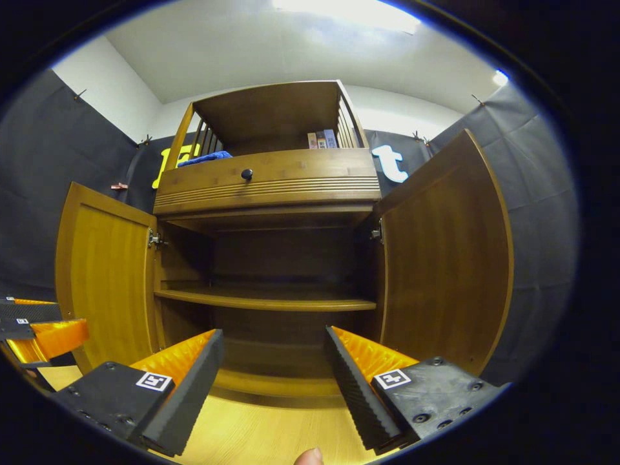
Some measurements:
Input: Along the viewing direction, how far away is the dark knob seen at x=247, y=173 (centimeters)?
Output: 43.8 cm
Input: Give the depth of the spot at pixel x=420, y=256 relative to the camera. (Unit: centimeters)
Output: 25.7 cm
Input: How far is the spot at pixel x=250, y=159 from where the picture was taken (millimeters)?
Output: 477 mm
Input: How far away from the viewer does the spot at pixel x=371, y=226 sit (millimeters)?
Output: 443 mm
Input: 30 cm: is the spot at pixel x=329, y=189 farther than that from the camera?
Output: yes
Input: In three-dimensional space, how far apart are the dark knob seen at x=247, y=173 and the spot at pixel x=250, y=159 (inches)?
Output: 2.7 in
